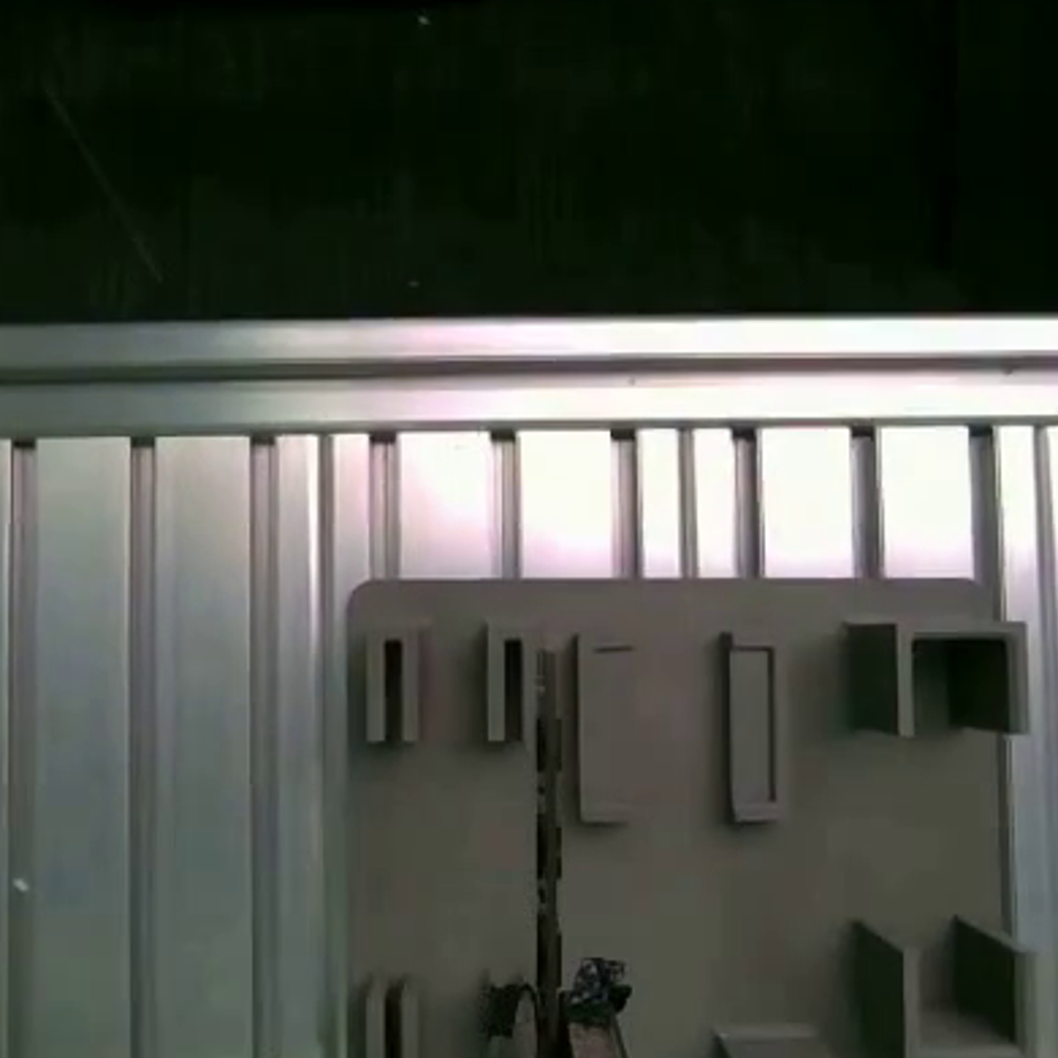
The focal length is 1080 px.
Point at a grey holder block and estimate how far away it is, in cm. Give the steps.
Position in the image: (953, 1015)
Edge pixels: (858, 997), (1029, 991)
Apparent size = √((1029 − 858)² + (997 − 991)²) = 171 px
Actual size ≈ 4.9 cm
Distance from the camera = focal length × actual size / apparent size = 1080 × 4.9 / 171 = 30.9 cm
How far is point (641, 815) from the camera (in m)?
0.34
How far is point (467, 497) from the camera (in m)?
0.35
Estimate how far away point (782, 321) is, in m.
0.35
